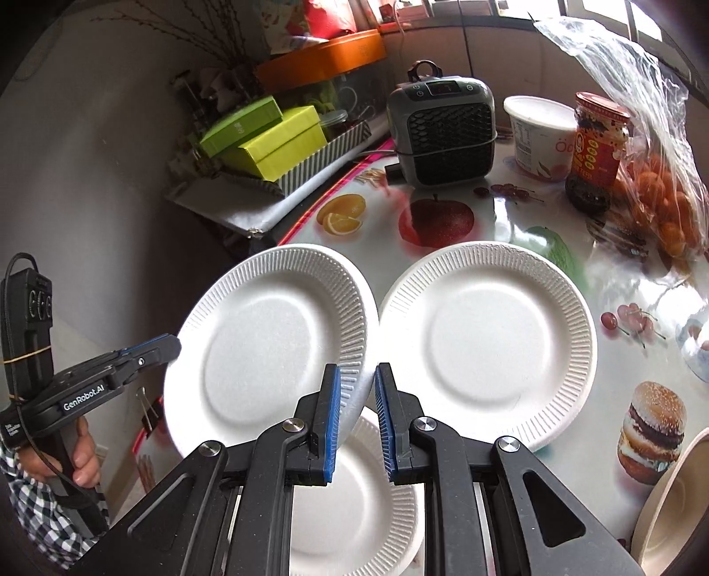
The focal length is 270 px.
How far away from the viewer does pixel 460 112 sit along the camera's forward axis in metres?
0.21

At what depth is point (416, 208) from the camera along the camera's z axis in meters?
0.29

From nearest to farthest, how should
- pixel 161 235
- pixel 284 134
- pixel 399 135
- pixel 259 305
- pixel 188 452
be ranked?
pixel 188 452, pixel 259 305, pixel 399 135, pixel 284 134, pixel 161 235

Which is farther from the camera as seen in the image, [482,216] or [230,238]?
[230,238]

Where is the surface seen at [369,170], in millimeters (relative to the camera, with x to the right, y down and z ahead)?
(23, -192, 369)

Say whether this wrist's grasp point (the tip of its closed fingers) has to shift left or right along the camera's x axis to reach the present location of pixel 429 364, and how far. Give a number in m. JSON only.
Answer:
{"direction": "right", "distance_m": 0.055}

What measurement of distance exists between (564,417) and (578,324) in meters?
0.07

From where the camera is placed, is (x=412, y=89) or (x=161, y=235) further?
(x=161, y=235)

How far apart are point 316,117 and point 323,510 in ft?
1.79

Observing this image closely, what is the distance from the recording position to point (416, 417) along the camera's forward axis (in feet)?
0.27

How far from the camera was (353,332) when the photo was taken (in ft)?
0.46

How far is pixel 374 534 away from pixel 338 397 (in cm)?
12.8

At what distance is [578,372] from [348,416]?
0.16 metres

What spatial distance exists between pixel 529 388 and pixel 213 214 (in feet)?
1.95

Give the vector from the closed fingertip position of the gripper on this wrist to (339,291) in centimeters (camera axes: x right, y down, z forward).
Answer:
(-0.9, -4.2, 2.9)

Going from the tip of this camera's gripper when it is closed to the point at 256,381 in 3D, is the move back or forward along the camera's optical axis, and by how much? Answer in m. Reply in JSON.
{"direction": "forward", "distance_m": 0.029}

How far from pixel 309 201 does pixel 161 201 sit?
71.9cm

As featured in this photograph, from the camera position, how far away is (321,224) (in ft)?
1.08

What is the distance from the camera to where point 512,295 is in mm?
195

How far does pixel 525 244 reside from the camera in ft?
0.73

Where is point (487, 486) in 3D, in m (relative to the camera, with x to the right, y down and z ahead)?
(0.039, 0.054, 0.059)

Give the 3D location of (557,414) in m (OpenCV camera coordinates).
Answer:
(0.135, 0.075, 0.132)

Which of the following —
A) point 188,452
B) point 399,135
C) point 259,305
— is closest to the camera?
point 188,452

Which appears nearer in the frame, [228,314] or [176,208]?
[228,314]

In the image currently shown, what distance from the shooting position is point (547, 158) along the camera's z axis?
0.773ft

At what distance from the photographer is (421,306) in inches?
8.45

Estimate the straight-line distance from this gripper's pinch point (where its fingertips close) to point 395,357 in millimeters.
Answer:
74
